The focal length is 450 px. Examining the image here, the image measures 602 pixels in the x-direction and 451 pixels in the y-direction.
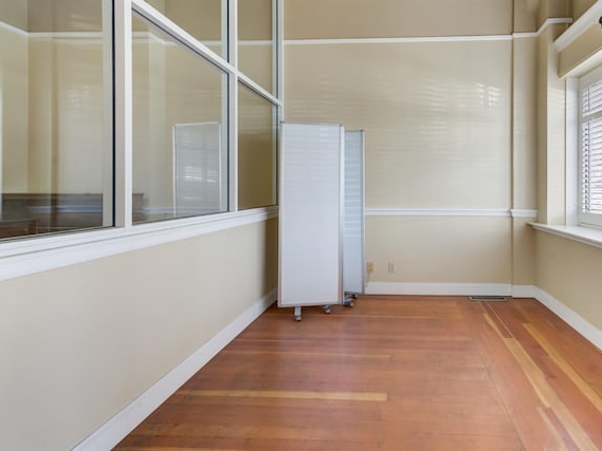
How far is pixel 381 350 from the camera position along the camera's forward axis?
10.6ft

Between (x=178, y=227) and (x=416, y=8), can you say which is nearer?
(x=178, y=227)

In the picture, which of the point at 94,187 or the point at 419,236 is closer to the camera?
the point at 94,187

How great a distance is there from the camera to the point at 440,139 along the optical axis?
4.88 meters

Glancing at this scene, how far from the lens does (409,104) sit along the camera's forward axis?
16.1 ft

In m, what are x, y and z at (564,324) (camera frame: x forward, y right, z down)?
(3.78, 2.22, 0.84)

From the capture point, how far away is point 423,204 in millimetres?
4937

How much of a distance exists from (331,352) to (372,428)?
3.53ft

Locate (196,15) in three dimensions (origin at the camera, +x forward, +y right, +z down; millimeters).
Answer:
(3812, -886, -1781)

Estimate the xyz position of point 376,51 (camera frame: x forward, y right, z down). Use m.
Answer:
(4.92, 0.82, -1.91)

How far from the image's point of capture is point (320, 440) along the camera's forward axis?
6.63ft

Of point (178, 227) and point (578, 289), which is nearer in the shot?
point (178, 227)

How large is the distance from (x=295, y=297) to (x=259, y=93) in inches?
76.6

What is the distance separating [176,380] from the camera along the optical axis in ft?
8.40

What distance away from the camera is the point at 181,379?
8.60 ft

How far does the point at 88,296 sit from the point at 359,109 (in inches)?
150

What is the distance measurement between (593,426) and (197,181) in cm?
298

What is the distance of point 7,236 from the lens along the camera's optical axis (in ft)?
5.62

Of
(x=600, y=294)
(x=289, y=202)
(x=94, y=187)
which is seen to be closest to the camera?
(x=94, y=187)

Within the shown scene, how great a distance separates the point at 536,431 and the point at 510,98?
12.3 ft

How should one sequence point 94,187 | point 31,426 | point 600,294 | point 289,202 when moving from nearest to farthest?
point 31,426 < point 94,187 < point 600,294 < point 289,202

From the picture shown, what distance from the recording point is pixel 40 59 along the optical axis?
4.38 metres

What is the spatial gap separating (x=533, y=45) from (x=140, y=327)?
15.4ft
